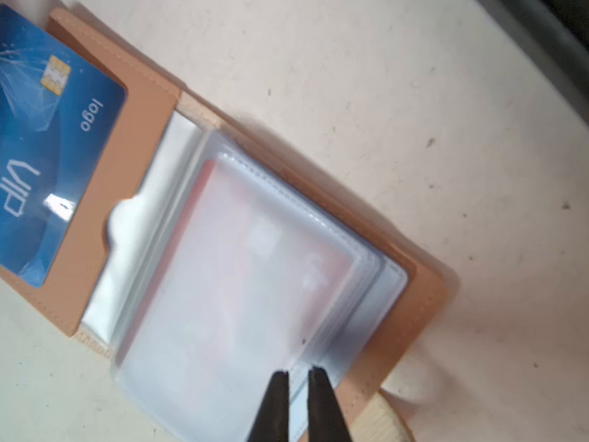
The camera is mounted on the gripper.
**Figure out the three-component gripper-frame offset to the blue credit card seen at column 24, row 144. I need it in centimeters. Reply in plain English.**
The gripper-frame move from the fingertips to the blue credit card seen at column 24, row 144 is 9.8 centimeters to the left, 4.3 centimeters up and 6.0 centimeters forward.

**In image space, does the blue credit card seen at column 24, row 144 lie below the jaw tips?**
No.

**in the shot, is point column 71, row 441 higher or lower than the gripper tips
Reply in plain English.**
Point column 71, row 441 is lower in the shot.

